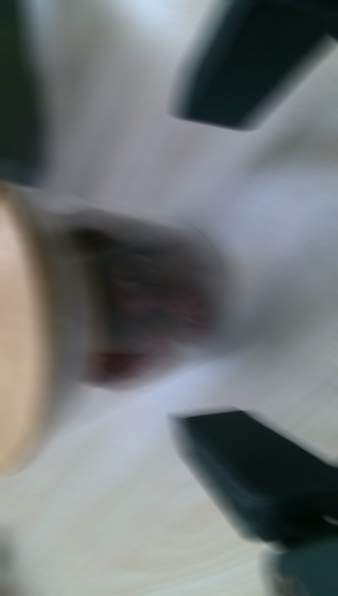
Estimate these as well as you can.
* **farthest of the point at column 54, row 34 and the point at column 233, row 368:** the point at column 54, row 34
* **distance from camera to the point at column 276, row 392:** 0.116 m
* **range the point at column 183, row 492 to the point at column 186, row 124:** 0.167 m
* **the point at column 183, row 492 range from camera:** 0.143 m
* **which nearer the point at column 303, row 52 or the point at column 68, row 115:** the point at column 303, row 52
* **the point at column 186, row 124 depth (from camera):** 0.131 m
